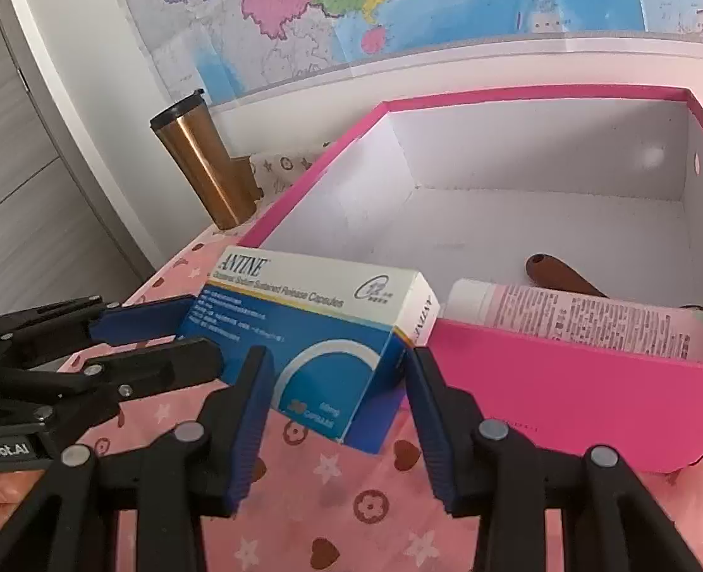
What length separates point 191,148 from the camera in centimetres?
45.9

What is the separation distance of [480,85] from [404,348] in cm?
31.3

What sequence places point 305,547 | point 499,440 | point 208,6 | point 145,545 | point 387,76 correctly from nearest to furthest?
point 145,545, point 499,440, point 305,547, point 387,76, point 208,6

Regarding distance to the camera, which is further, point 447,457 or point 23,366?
point 23,366

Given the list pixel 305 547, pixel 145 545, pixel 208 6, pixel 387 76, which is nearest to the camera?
pixel 145 545

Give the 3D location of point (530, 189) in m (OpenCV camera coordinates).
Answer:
(0.171, -0.089, 0.336)

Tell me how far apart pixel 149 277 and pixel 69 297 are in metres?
0.349

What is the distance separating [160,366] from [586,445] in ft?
0.632

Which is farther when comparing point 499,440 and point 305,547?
point 305,547

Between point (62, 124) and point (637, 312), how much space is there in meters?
1.544

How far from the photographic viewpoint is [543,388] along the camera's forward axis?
0.139 m

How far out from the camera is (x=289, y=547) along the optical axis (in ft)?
0.616

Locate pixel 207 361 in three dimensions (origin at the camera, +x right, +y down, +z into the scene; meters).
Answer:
(-0.054, 0.029, 0.138)

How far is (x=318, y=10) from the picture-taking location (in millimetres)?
354

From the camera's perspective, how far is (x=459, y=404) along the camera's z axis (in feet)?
0.296

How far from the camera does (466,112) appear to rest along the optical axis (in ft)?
1.022

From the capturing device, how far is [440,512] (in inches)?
7.06

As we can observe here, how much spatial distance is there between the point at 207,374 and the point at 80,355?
1.265ft

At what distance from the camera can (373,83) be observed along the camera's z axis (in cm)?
39.4

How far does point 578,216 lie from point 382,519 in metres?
0.277

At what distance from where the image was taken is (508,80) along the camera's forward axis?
1.002ft

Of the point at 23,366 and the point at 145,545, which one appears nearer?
the point at 145,545

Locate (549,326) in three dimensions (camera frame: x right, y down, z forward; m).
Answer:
(0.086, 0.018, 0.153)
